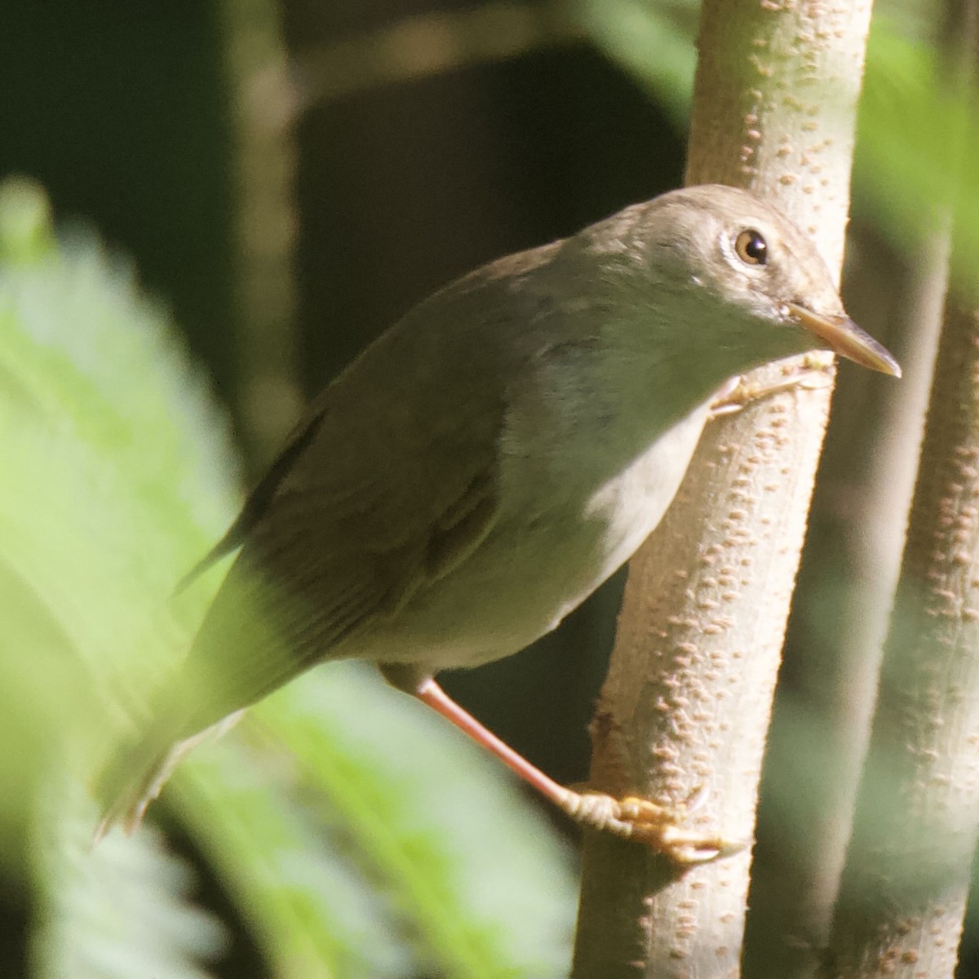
Depth estimate for the bird at [498, 473], please. Measure in cm.
=> 24.9 cm
Depth estimate for the point at [522, 291], please. Measure in cm.
=> 25.3 cm
Say the depth of the point at [316, 543]. Measure in cm.
=> 26.7 cm
Using depth, how far is the point at [869, 601] from the bird at [498, 473]? Measure in cm.
=> 5.9 cm
